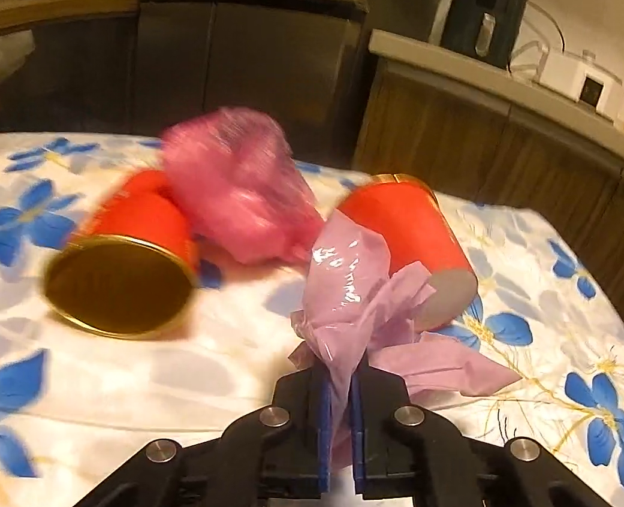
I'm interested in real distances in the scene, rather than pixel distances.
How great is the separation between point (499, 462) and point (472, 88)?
0.795 metres

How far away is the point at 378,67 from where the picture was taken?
0.759m

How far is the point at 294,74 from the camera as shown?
72.7 centimetres

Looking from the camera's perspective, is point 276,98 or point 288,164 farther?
point 276,98

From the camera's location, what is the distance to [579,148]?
614 mm

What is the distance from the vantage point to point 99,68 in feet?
3.111

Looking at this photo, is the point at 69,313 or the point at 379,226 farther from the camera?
the point at 379,226

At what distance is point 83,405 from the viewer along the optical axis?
0.129 meters

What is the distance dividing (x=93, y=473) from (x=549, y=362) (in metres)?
0.262

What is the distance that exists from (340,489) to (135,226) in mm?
140

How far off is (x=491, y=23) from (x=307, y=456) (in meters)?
1.095

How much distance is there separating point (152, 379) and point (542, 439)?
19.7 centimetres

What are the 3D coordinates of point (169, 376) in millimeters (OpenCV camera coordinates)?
(-66, 55, 154)

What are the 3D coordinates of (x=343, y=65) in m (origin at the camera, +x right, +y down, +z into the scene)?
(0.059, -0.385, 0.687)

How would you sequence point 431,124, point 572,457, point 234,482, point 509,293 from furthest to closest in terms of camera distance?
point 431,124
point 509,293
point 572,457
point 234,482

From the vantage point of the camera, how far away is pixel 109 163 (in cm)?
30.9

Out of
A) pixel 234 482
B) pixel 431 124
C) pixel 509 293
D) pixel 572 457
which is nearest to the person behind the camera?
pixel 234 482

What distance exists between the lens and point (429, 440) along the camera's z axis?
6.5cm

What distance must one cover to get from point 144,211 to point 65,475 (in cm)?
12.4

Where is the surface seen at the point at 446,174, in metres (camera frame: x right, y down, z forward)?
(0.307, -0.184, 0.798)

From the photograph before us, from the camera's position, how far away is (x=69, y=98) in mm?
917

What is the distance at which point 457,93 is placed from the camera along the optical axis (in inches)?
27.65
